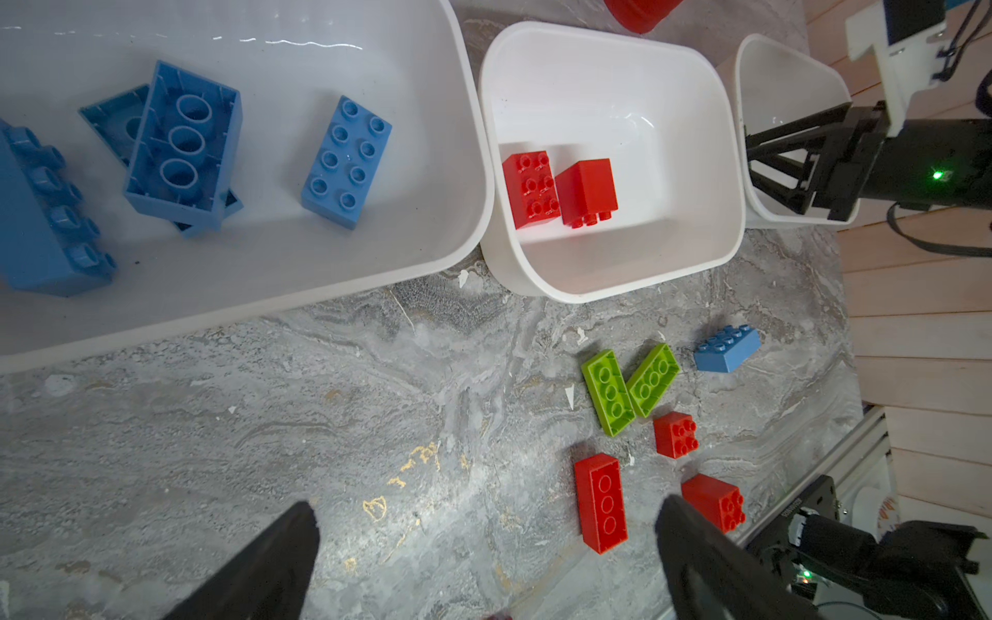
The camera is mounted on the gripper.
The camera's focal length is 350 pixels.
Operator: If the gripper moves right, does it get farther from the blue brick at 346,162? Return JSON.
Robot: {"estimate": true}
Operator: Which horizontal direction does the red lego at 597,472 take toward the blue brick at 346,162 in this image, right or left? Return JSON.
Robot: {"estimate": "left"}
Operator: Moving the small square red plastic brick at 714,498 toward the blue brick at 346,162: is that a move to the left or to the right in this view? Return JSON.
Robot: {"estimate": "left"}
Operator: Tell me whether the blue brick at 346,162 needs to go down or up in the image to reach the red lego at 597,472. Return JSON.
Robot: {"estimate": "down"}
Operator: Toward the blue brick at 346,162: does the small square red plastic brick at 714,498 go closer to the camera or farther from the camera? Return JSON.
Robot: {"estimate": "closer"}
